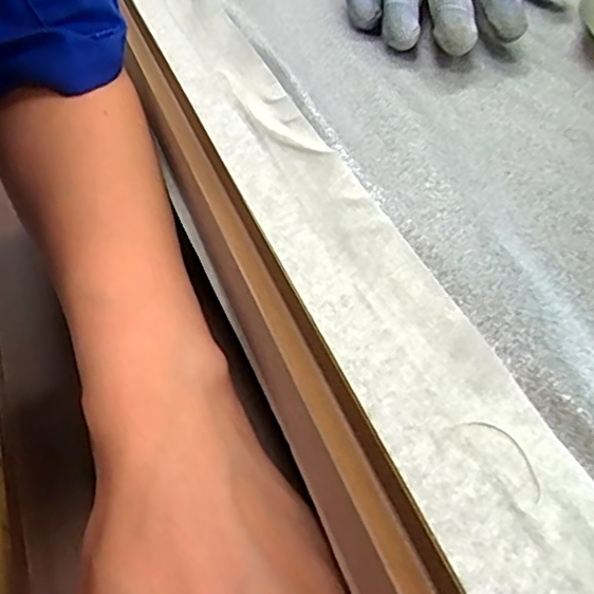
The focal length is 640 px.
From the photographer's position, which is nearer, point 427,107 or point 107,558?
point 107,558

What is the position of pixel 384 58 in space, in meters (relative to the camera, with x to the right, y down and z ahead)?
(0.041, -0.113, 0.295)

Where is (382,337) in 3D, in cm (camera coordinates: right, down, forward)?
(2.4, 1.1, 18.9)

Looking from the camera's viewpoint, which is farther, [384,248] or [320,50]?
[320,50]

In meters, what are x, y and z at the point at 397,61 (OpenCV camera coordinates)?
(0.048, -0.112, 0.297)

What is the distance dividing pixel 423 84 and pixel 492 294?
136mm

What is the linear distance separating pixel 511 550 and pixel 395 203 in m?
0.112

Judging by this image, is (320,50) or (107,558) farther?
(320,50)

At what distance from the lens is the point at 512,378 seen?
173mm

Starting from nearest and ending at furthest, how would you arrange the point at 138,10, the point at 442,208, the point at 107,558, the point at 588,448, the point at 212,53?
the point at 588,448 → the point at 107,558 → the point at 442,208 → the point at 212,53 → the point at 138,10

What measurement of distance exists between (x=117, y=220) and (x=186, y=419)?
8.8 centimetres

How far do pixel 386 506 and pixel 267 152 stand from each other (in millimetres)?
141

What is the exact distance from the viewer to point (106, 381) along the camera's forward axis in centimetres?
21.7

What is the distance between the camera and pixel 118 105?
290 millimetres

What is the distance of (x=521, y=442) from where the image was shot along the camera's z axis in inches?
6.52

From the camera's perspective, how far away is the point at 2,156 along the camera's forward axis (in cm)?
28.9

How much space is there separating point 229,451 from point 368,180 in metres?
0.105

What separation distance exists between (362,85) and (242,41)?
0.209ft

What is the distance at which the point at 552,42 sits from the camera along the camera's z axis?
320 millimetres

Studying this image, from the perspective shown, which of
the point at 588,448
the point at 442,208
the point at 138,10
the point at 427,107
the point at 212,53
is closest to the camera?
the point at 588,448

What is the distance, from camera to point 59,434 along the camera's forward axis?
353 mm

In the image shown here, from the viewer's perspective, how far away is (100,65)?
279 millimetres

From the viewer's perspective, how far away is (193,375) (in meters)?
0.221
